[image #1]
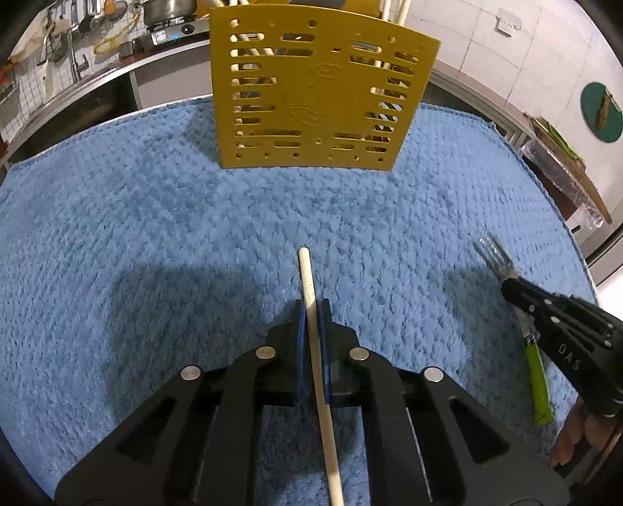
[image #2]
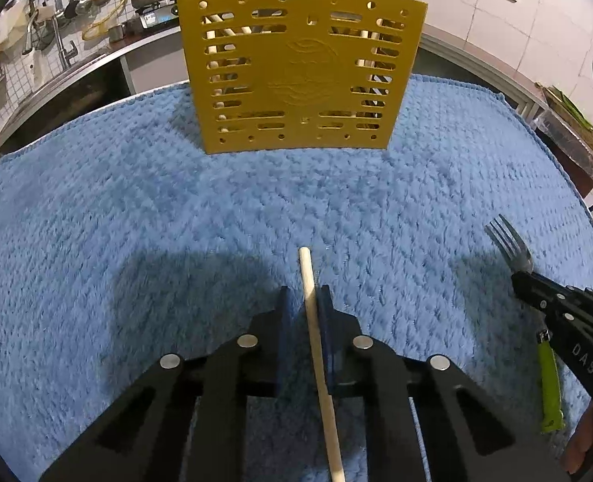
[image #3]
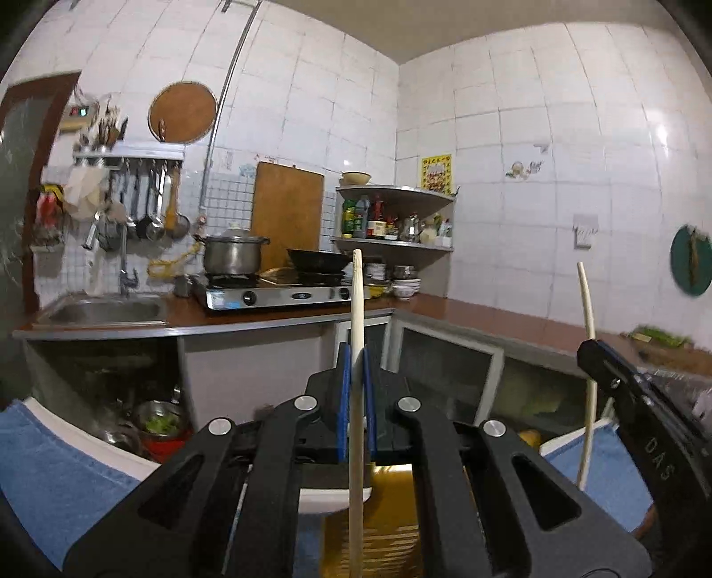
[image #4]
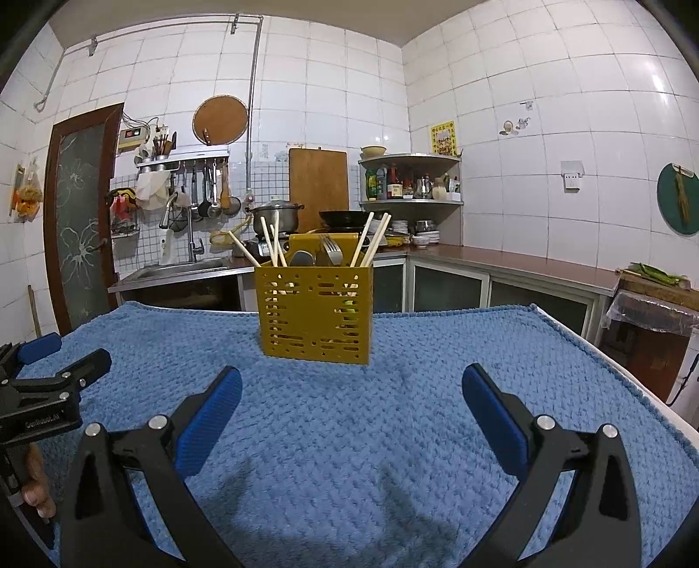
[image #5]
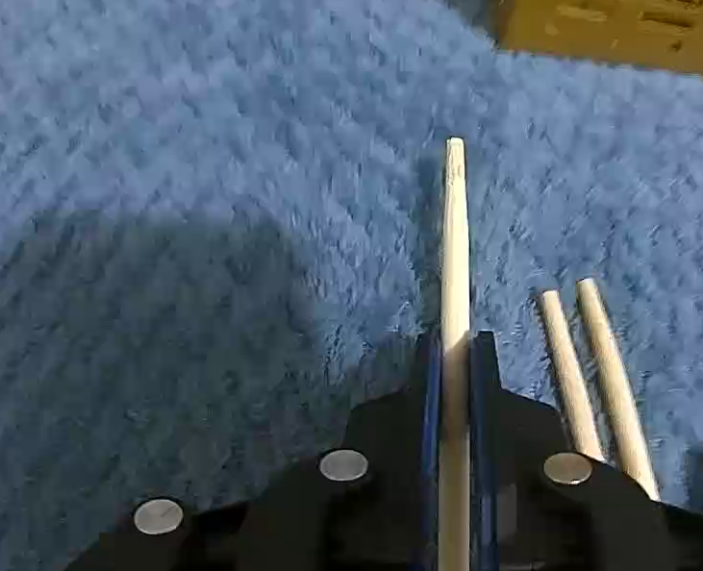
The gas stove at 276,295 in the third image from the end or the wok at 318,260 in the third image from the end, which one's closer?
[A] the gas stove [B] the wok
A
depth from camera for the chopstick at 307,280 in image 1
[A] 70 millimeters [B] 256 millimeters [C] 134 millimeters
C
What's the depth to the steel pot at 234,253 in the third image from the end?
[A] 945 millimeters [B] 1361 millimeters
A
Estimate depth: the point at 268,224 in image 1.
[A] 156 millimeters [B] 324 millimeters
A
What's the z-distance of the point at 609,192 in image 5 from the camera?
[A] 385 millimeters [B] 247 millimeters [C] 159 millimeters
C
